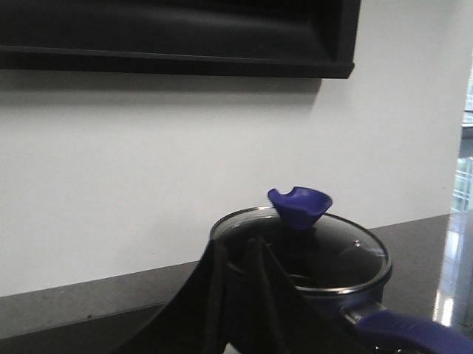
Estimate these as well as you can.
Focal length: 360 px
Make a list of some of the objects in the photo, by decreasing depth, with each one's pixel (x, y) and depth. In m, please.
1. black range hood: [295, 38], 0.548 m
2. glass pot lid: [336, 254], 0.332 m
3. blue cooking pan: [340, 282], 0.292 m

